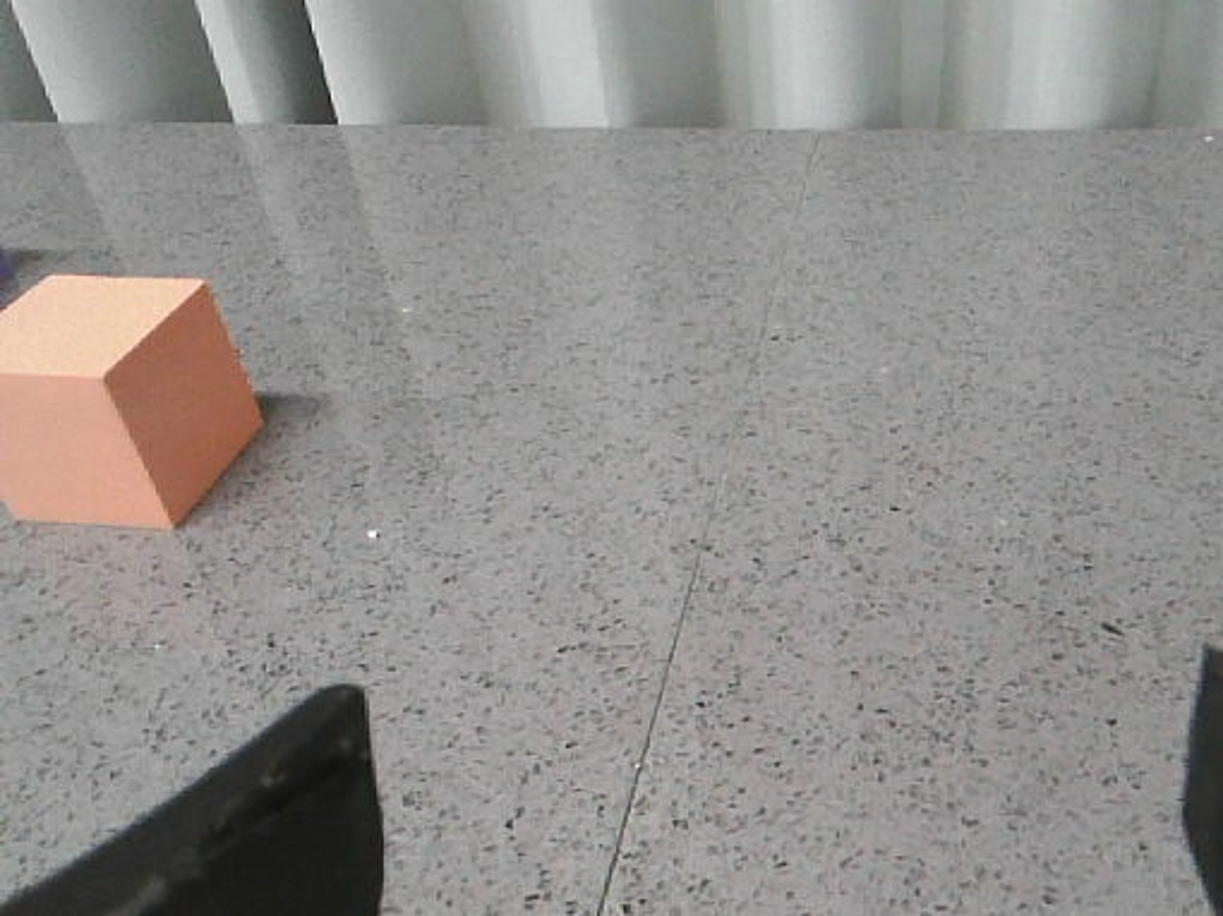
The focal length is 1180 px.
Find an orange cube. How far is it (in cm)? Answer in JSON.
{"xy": [130, 411], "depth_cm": 37.2}
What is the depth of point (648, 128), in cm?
65.1
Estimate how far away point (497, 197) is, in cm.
59.0
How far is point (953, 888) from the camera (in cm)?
27.4
